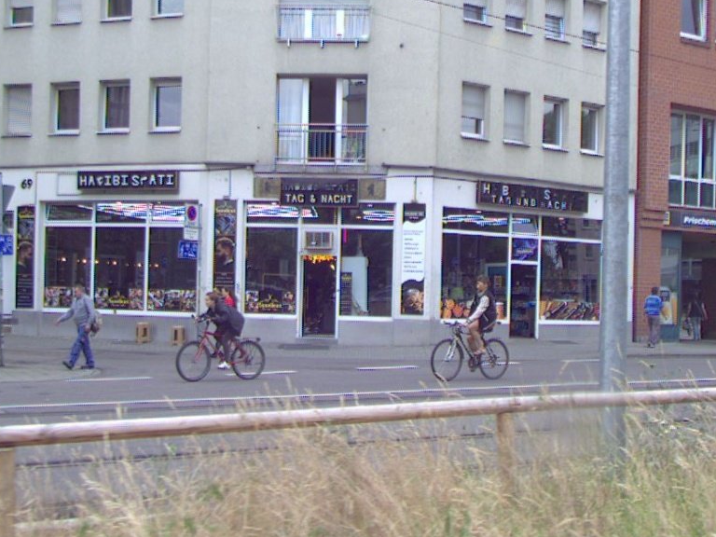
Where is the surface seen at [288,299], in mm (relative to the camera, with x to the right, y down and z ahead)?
(-1864, 801, 24454)

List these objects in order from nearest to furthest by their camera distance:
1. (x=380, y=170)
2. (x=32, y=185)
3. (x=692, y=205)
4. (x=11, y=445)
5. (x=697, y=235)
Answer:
1. (x=11, y=445)
2. (x=380, y=170)
3. (x=32, y=185)
4. (x=692, y=205)
5. (x=697, y=235)

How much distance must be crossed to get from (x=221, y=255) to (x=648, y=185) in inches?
531

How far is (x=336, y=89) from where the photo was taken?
968 inches

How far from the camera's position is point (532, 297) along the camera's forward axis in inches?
1047

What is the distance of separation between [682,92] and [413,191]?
423 inches

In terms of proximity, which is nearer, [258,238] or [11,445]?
[11,445]

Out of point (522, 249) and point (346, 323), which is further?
point (522, 249)

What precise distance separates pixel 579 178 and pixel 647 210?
3114 mm

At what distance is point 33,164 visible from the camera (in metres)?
25.8

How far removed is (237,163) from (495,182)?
23.3 ft

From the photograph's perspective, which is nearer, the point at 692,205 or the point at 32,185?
the point at 32,185

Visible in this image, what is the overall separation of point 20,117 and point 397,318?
12.3 metres

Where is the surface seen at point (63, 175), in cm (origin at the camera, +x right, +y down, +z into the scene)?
(-826, -250, 2556)

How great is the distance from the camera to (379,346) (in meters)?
22.3

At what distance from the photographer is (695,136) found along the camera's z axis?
30.8 m

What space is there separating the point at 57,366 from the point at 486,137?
44.9 ft

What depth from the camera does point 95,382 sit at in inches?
523

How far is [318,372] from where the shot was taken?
50.9ft

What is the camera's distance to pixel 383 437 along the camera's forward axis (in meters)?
5.63

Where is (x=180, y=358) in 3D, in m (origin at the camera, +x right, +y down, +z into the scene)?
(-3.58, 1.74, 18.30)

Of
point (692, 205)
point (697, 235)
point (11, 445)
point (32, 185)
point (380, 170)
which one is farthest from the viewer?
point (697, 235)

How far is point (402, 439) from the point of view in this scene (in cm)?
582
